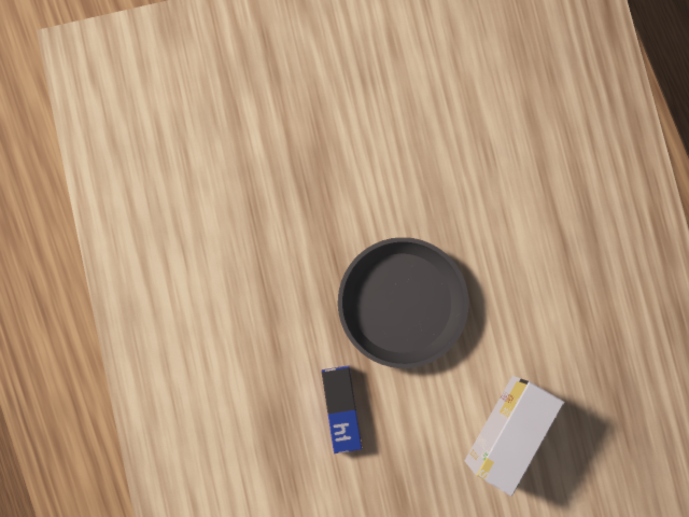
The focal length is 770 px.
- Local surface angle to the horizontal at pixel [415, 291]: 0°
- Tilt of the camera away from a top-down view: 5°
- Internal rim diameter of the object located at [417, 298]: 82 millimeters
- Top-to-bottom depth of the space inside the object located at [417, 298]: 14 millimeters
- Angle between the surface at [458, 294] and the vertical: 28°
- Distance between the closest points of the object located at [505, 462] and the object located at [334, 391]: 71 millimeters
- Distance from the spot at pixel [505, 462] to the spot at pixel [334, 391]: 120 millimeters
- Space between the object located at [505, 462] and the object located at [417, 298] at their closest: 47 millimeters
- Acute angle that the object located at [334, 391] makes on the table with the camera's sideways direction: 81°
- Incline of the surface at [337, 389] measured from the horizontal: 0°
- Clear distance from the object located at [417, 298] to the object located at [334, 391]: 13 millimeters
